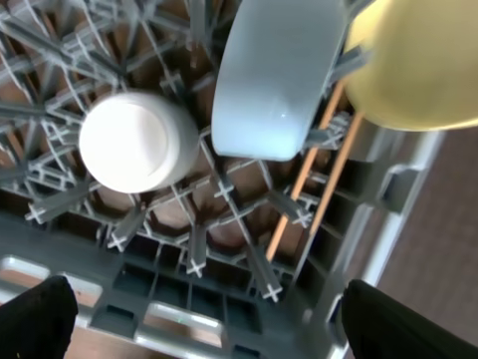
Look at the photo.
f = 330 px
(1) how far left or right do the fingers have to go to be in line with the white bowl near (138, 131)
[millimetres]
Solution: 38 millimetres left.
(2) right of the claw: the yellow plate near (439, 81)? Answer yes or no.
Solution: Yes.
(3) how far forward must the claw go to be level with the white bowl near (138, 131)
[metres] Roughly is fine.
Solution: 0.10 metres.
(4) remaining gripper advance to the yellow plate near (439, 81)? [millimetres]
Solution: 125 millimetres.
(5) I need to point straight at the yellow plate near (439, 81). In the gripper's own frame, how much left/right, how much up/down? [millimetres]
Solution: 136 millimetres right; 41 millimetres up.
